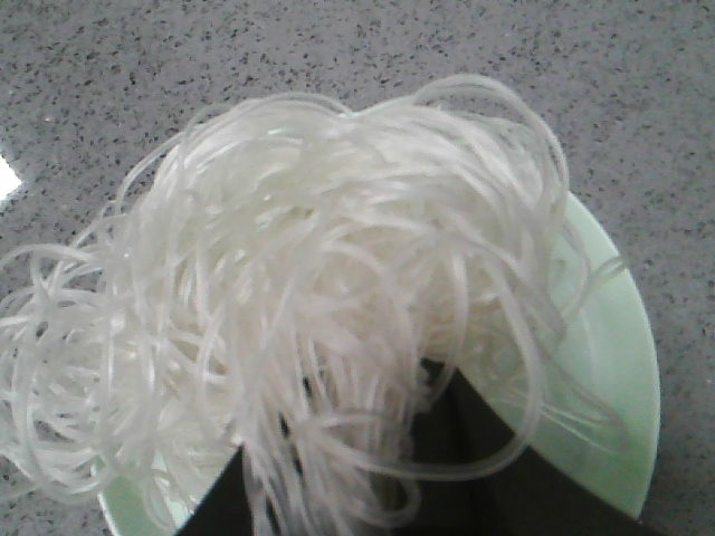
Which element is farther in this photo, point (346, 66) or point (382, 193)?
point (346, 66)

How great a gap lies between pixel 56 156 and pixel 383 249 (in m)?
0.176

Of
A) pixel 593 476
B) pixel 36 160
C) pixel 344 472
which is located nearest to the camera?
pixel 344 472

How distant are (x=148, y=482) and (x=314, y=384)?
99mm

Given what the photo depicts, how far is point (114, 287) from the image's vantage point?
123 mm

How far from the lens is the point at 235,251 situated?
4.59 inches

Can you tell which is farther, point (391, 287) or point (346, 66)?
point (346, 66)

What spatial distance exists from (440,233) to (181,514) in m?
0.121

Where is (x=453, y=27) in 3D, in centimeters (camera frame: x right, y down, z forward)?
(4.3, -10.0, 24.2)

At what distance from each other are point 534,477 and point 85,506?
168mm

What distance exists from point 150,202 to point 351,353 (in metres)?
0.058

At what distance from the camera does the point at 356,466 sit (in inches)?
3.30

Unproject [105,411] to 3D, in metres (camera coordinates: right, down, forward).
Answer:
(-0.057, 0.036, 0.128)

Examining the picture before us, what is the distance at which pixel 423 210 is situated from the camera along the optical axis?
0.115 m

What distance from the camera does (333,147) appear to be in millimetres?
121

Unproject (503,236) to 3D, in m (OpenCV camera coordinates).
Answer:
(0.032, -0.004, 0.119)

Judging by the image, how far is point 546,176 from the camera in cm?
17.4

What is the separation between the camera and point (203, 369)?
0.110 m

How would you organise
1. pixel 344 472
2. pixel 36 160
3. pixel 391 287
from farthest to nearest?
pixel 36 160 → pixel 391 287 → pixel 344 472

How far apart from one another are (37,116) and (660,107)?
258 mm

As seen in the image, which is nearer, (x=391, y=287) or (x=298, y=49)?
(x=391, y=287)

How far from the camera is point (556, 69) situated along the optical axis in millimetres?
234

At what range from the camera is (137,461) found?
5.08 inches
